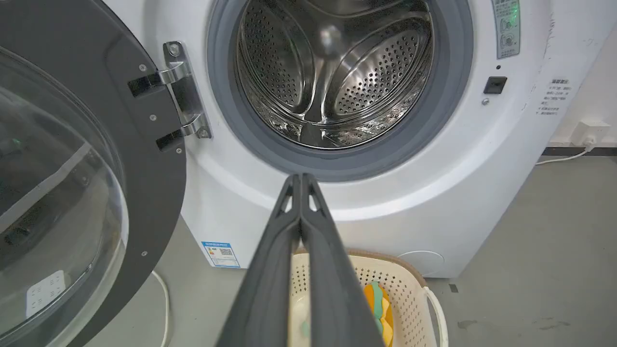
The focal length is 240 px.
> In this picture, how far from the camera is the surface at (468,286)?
about 57.7 cm
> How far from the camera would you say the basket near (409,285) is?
about 46.5 cm
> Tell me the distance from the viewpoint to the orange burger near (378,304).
about 46.7 cm
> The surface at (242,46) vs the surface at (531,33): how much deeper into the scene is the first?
about 8.9 cm
